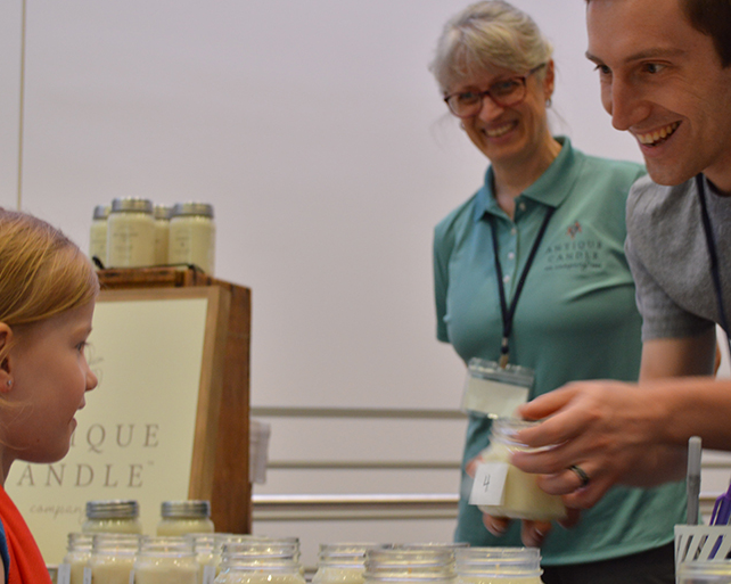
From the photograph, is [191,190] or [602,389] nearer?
[602,389]

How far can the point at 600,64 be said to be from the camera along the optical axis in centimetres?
143

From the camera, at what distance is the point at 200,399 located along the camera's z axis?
2.02m

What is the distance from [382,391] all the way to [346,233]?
0.67m

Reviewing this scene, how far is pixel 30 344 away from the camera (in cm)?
102

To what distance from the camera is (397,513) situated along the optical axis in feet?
12.9

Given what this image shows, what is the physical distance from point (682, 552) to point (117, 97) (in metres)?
3.33

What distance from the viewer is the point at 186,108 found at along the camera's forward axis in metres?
3.91

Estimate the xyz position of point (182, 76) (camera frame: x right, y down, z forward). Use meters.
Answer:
(-0.75, -0.88, 3.92)

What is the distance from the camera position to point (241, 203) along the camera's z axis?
3.92m

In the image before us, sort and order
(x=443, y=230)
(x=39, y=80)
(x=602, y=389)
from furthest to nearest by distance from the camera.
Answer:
(x=39, y=80) → (x=443, y=230) → (x=602, y=389)

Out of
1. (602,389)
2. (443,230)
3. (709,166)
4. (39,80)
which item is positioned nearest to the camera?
(602,389)

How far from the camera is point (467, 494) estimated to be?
2048 mm

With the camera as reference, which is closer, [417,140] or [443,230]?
[443,230]

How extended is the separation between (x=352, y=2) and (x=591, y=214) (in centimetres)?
230

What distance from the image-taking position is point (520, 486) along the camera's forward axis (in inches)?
49.3

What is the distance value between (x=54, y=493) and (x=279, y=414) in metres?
1.82

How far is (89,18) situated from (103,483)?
2.42 meters

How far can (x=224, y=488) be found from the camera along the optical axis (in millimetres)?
2066

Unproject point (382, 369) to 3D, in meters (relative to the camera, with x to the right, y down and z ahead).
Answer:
(0.07, 0.32, 3.96)

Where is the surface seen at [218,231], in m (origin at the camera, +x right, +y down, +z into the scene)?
(-0.60, -0.25, 3.92)

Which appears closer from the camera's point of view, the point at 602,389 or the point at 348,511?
the point at 602,389

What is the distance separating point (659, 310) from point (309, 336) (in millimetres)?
2379
